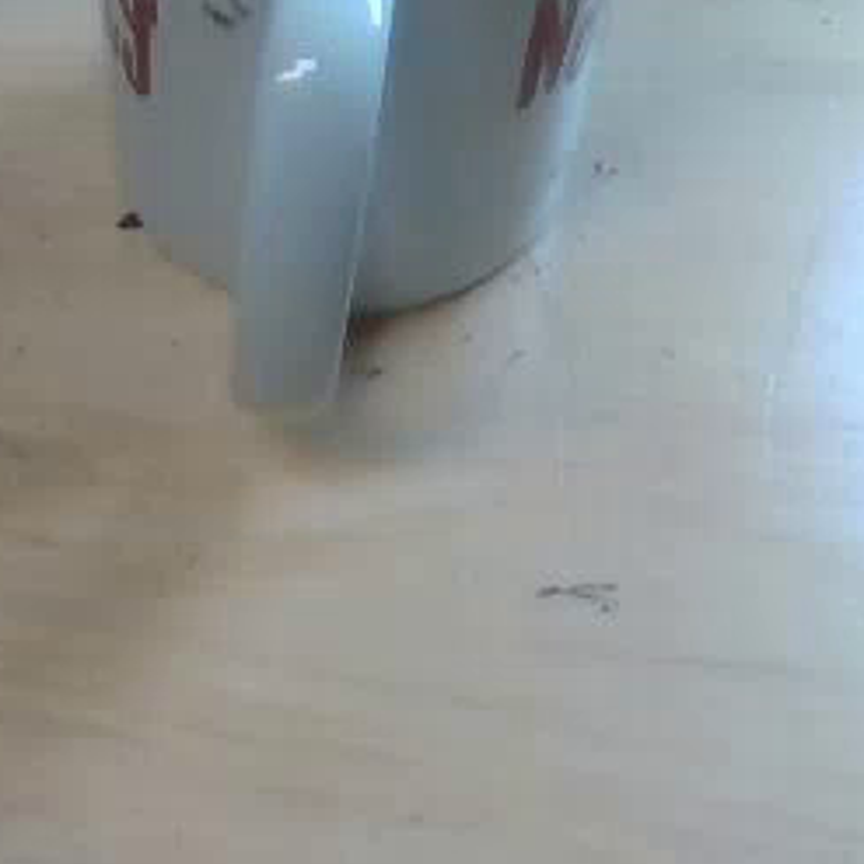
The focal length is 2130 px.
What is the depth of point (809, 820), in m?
0.31
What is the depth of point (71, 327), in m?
0.36
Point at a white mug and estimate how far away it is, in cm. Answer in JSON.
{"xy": [400, 61], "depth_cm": 30.9}
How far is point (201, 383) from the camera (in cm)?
35.4
